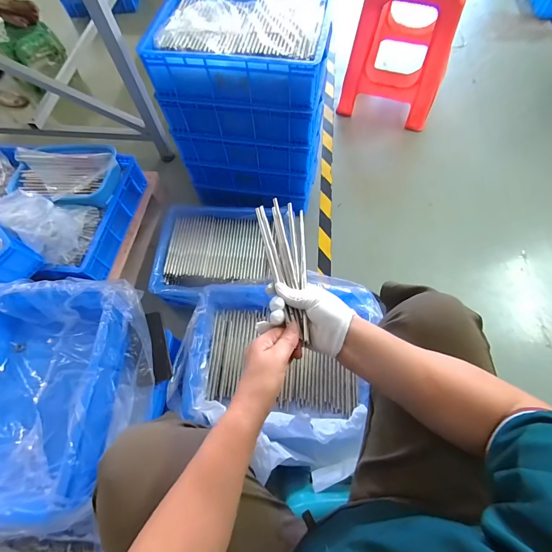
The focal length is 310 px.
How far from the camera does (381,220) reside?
130.2 cm

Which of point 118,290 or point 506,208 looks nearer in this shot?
point 118,290

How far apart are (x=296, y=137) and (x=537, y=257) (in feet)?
3.34

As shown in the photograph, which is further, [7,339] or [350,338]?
[7,339]

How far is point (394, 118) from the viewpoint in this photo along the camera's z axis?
124.0 centimetres

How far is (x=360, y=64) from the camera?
1180 mm

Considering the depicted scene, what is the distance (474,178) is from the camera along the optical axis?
1139 mm

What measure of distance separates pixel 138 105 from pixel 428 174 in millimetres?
1066

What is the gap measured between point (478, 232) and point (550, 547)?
1046 mm

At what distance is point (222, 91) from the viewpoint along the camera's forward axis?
734 millimetres

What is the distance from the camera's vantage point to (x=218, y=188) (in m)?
1.03

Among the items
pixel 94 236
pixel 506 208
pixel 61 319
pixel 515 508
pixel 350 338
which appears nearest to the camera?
pixel 515 508

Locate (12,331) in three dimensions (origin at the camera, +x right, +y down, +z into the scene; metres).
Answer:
(-0.608, 0.129, 0.705)

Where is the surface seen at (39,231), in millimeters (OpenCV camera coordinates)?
(-537, -101, 693)

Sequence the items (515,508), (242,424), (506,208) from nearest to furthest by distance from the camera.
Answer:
(515,508), (242,424), (506,208)

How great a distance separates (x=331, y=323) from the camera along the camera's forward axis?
1.265 ft

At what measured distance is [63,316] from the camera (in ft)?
2.31

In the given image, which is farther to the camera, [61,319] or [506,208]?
[506,208]

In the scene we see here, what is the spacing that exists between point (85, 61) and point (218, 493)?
2.00 meters

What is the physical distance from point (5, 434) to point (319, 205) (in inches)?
41.15

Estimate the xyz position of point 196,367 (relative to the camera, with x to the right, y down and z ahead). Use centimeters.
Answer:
(-17.8, 20.3, 68.0)

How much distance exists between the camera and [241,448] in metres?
0.32

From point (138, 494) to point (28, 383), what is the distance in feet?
1.68
